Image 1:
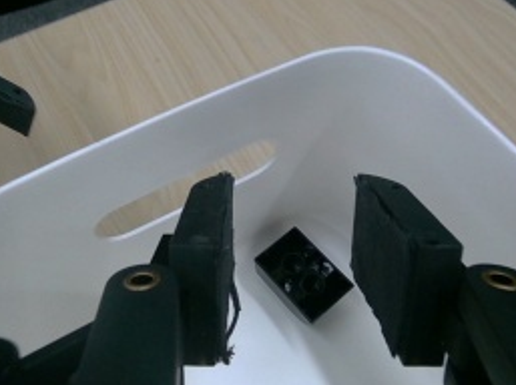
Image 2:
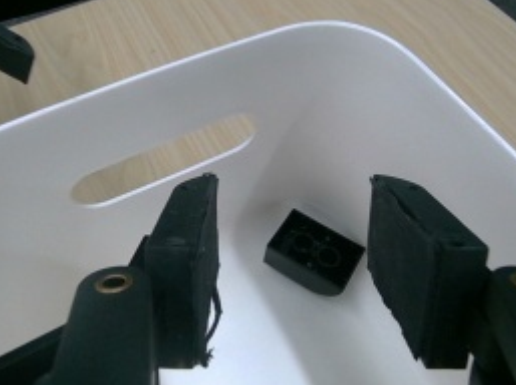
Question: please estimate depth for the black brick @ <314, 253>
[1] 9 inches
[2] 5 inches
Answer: [1]

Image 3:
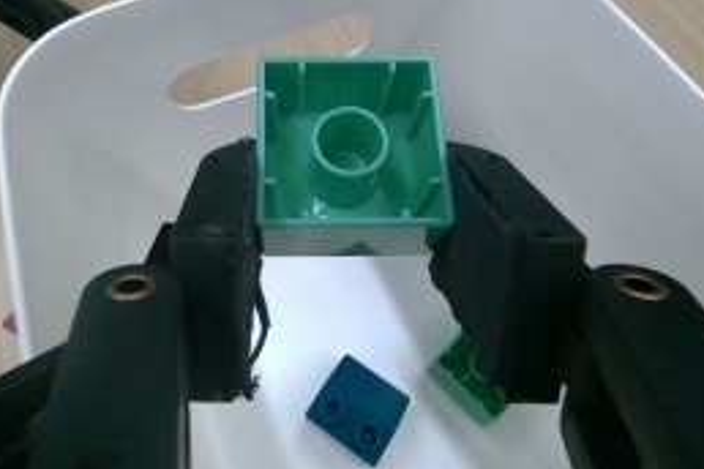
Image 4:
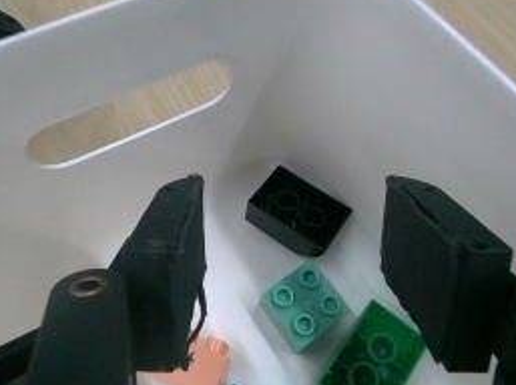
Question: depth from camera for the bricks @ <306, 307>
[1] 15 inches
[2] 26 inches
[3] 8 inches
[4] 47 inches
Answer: [3]

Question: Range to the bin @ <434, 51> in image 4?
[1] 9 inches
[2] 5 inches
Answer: [2]

